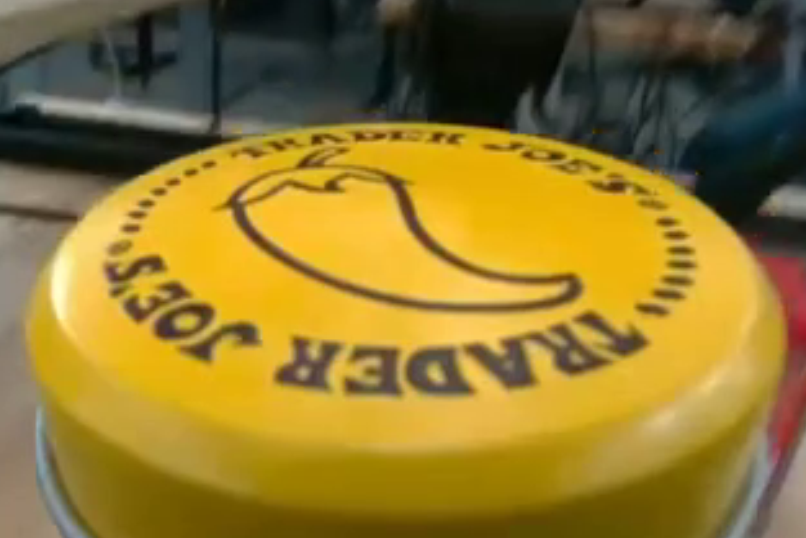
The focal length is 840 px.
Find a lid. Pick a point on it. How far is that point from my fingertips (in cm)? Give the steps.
Where the fingertips would meet: pixel (386, 523), depth ≈ 11.0 cm
Lid: pixel (410, 335), depth ≈ 5.6 cm
Forward = object depth - fingertip depth = 5.6 - 11.0 = -5.4 cm
Right of the fingertips ≈ -0.3 cm
Down from the fingertips ≈ -2.2 cm
Distance = sqrt(forward^2 + right^2 + down^2) = sqrt((-5.4)^2 + (-0.3)^2 + (-2.2)^2) = 5.8 cm
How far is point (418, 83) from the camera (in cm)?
48.9
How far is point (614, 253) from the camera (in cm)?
6.3
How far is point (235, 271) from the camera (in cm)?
6.2
